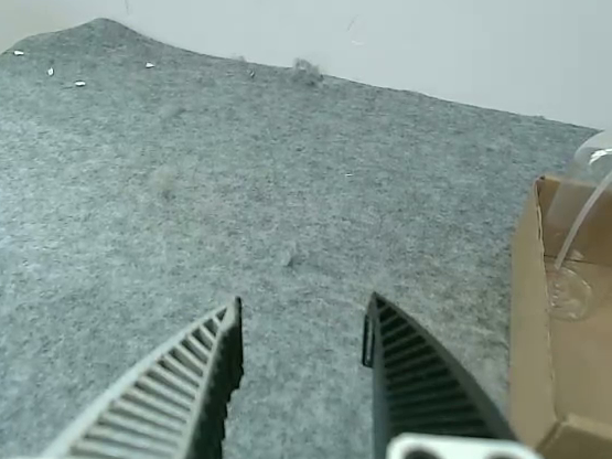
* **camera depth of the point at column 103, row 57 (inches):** 20.0
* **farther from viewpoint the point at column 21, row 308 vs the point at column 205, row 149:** point at column 205, row 149
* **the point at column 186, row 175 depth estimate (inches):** 14.5
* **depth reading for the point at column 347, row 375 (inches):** 9.7
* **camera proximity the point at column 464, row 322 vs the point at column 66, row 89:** point at column 464, row 322
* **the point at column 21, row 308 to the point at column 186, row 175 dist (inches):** 5.7
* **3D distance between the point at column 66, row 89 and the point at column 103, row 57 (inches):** 2.6
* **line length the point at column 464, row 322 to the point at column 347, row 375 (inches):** 3.1
